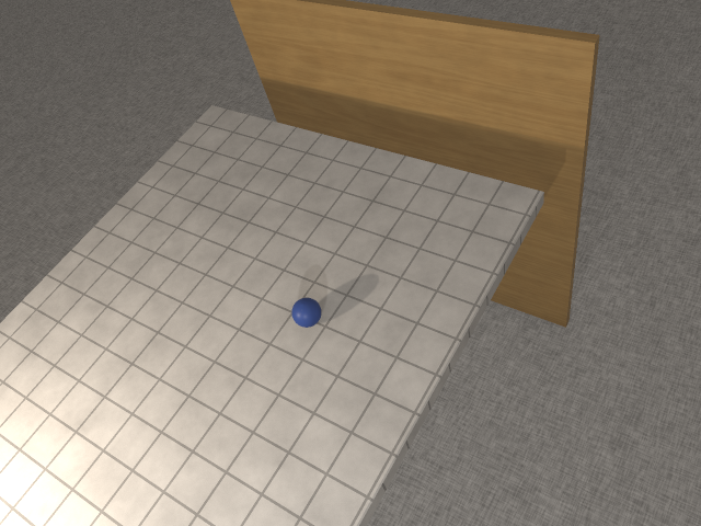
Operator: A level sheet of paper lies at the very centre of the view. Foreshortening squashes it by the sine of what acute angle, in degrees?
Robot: 50
